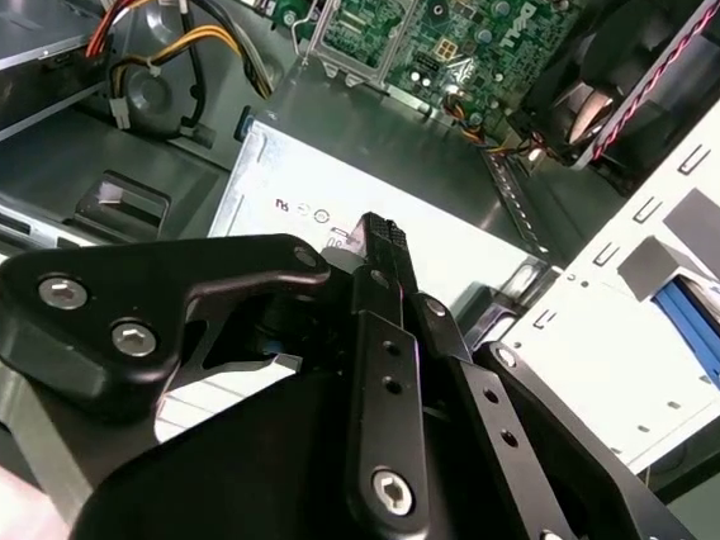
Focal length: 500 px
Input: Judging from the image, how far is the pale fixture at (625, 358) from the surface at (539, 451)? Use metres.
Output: 0.41 metres
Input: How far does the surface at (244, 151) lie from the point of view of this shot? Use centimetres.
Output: 20 centimetres
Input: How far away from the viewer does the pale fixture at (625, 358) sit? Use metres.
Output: 0.46 metres
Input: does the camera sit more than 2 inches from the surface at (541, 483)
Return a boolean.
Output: true
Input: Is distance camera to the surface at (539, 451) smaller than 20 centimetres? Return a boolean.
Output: true
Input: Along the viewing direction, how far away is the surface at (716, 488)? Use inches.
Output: 69 inches
